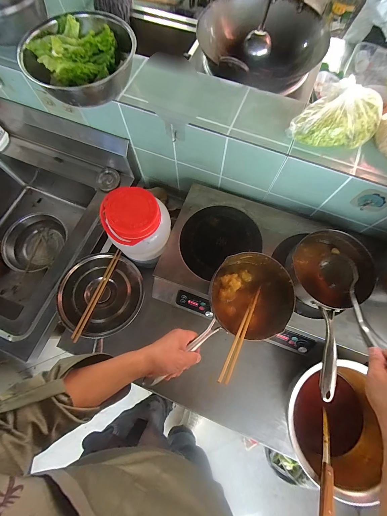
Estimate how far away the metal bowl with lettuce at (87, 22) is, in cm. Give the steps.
Edges: (16, 54), (135, 54)
True span: about 28.1 cm
Span in pixels = 135 - 16 = 119 px
Focal length: about 230 px
Depth = focal length * true span / span in pixels = 230 * 28.1 / 119 = 54.3 cm
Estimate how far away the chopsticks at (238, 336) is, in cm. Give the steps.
Edges: (258, 288), (222, 383)
True span: about 22.6 cm
Span in pixels = sqrt((258 - 222)^2 + (383 - 288)^2) = 102 px
Depth = focal length * true span / span in pixels = 230 * 22.6 / 102 = 51.0 cm
